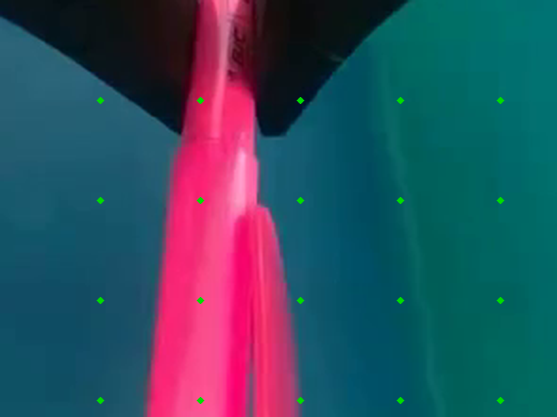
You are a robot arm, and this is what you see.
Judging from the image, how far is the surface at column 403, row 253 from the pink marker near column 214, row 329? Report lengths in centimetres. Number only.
8.3
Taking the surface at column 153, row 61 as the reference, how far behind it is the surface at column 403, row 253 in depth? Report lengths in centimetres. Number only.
7.5
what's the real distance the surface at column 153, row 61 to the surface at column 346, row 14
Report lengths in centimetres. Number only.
2.6
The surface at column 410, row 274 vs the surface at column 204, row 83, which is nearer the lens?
surface at column 204, row 83
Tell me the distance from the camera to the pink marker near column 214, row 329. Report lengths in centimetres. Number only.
7.8
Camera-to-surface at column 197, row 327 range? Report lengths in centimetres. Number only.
7.8
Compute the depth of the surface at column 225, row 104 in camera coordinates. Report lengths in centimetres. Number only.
9.0
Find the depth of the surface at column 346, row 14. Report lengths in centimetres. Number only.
6.3
